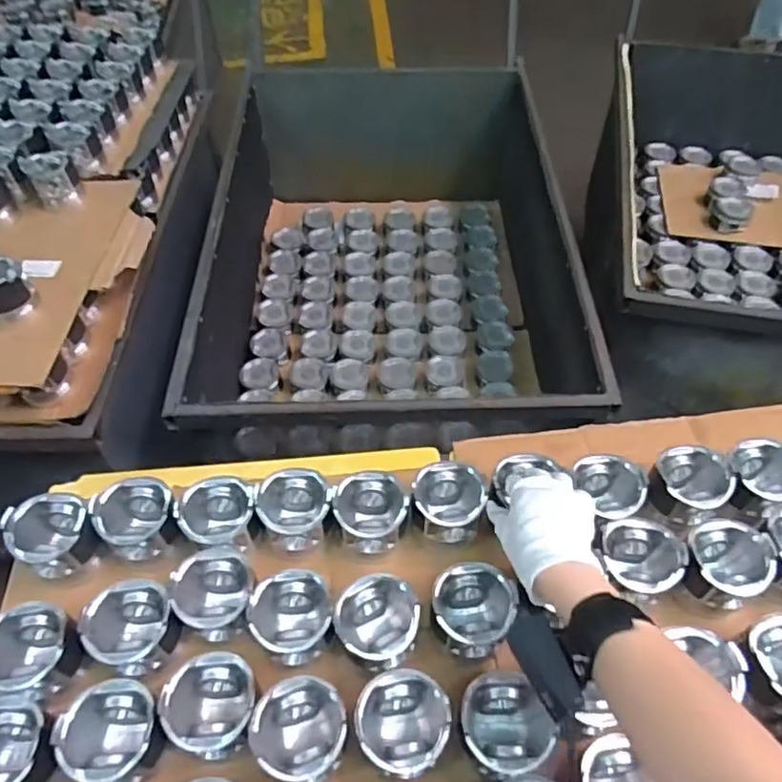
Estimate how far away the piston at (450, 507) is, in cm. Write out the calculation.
Edge pixels: (450, 461), (450, 543)
Physical span ≈ 9.6 cm
Span in the image = 543 − 461 = 82 px
Focal length ≈ 620 px
Distance from the camera = focal length × physical span ÷ span in the image = 620 × 9.6 ÷ 82 = 72.6 cm
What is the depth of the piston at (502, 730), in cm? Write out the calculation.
Edge pixels: (508, 671), (508, 777)
Physical span ≈ 9.8 cm
Span in the image = 777 − 671 = 106 px
Distance from the camera = focal length × physical span ÷ span in the image = 620 × 9.8 ÷ 106 = 57.3 cm
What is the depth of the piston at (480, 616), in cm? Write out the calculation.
Edge pixels: (475, 562), (475, 659)
Physical span ≈ 10.0 cm
Span in the image = 659 − 562 = 97 px
Distance from the camera = focal length × physical span ÷ span in the image = 620 × 10.0 ÷ 97 = 63.9 cm
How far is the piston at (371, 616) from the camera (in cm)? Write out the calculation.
Edge pixels: (377, 573), (377, 671)
Physical span ≈ 9.9 cm
Span in the image = 671 − 573 = 98 px
Distance from the camera = focal length × physical span ÷ span in the image = 620 × 9.9 ÷ 98 = 62.6 cm
